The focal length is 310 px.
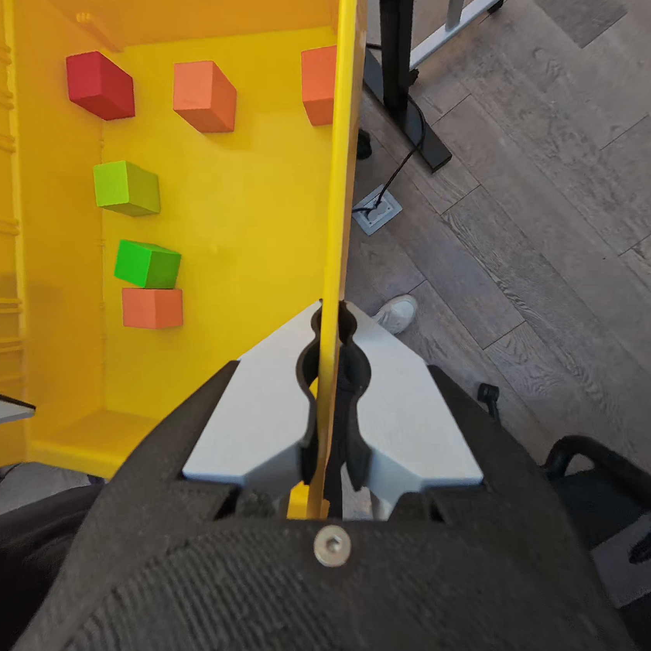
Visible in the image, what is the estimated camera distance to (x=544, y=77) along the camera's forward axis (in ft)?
3.372

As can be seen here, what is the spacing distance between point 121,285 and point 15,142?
0.322 feet

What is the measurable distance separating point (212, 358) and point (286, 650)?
213mm

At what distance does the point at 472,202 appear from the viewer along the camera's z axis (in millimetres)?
1059

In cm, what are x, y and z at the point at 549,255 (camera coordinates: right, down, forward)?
(73.2, -22.6, 99.8)

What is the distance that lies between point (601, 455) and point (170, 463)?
0.694m

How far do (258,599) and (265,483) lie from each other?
0.023 meters

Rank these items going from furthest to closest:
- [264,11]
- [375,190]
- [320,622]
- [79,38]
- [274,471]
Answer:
[375,190] > [79,38] > [264,11] > [274,471] > [320,622]

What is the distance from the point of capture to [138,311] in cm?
21.8

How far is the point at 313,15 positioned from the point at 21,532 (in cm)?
41.2

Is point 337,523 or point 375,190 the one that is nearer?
point 337,523

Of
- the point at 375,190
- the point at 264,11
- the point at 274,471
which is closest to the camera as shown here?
the point at 274,471

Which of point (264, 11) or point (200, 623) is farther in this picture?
point (264, 11)

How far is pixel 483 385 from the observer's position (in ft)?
3.212

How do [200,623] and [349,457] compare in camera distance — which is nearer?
[200,623]

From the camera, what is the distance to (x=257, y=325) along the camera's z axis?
225 mm

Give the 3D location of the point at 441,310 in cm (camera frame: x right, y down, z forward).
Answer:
(40.2, -5.1, 106.4)

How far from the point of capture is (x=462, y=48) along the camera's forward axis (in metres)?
1.091

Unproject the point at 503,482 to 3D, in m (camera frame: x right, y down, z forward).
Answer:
(0.036, 0.032, 0.061)

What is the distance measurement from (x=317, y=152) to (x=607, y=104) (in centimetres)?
133.9

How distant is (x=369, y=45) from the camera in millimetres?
1146

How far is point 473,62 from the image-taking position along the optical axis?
3.543ft

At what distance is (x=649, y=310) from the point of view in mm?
928
